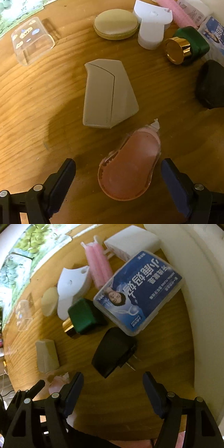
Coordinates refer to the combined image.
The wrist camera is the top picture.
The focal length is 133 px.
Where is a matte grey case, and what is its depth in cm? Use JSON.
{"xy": [107, 93], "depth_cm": 10.4}
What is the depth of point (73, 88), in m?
0.13
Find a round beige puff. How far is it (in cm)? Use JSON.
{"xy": [115, 24], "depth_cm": 12.0}
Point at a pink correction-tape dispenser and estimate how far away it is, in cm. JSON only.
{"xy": [129, 164], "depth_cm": 10.8}
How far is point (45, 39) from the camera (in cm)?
11.3
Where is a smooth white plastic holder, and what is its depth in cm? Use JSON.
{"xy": [152, 26], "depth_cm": 12.0}
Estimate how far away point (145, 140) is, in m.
0.11
